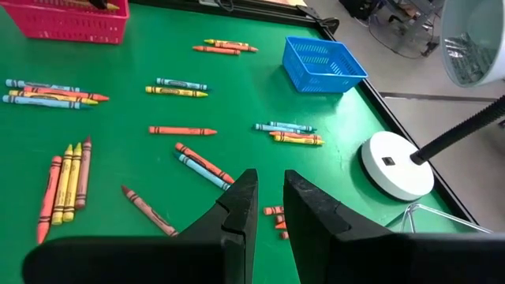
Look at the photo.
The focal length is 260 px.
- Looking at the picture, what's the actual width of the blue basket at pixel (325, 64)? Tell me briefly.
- Somewhere near 16 centimeters.
